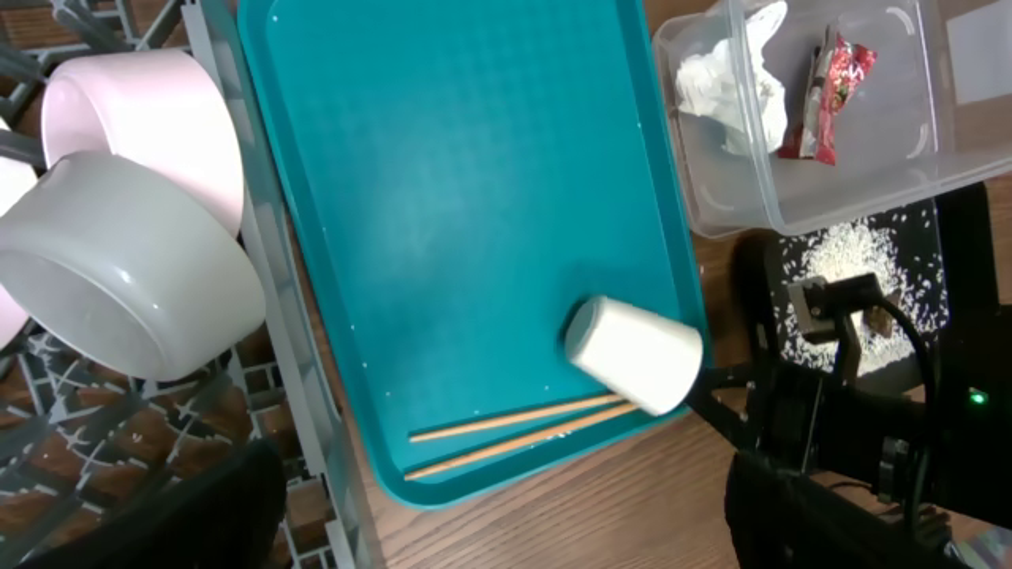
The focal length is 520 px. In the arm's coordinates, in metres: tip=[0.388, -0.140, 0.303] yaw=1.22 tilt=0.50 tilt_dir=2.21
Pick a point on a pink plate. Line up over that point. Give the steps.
Pink plate: pixel (151, 111)
Going straight down, the gripper lands at: (389, 311)
Offset right in the picture ≈ -0.115 m
Offset up in the picture ≈ 0.105 m
Picture right, in the arm's axes = (cos(yaw), sin(yaw)) = (cos(1.22), sin(1.22)) = (0.344, 0.939)
Picture up, in the arm's axes = (-sin(yaw), cos(yaw)) = (-0.939, 0.344)
Move = offset right × picture right + offset up × picture up = -0.115 × (0.344, 0.939) + 0.105 × (-0.939, 0.344) = (-0.138, -0.072) m
Target = tip + move = (0.388, -0.140) + (-0.138, -0.072) = (0.250, -0.212) m
Distance to move = √((-0.138)² + (-0.072)²) = 0.156 m
Already lined up (within 0.02 m)? 0.156 ≥ 0.02, so no
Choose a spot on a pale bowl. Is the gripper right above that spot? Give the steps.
Pale bowl: pixel (127, 263)
Going straight down, the gripper lands at: (389, 311)
Offset right in the picture ≈ -0.115 m
Offset up in the picture ≈ 0.036 m
Picture right, in the arm's axes = (cos(yaw), sin(yaw)) = (cos(1.22), sin(1.22)) = (0.344, 0.939)
Picture up, in the arm's axes = (-sin(yaw), cos(yaw)) = (-0.939, 0.344)
Move = offset right × picture right + offset up × picture up = -0.115 × (0.344, 0.939) + 0.036 × (-0.939, 0.344) = (-0.073, -0.096) m
Target = tip + move = (0.388, -0.140) + (-0.073, -0.096) = (0.315, -0.236) m
Distance to move = √((-0.073)² + (-0.096)²) = 0.121 m
Lined up (within 0.02 m)? 0.121 ≥ 0.02, so no
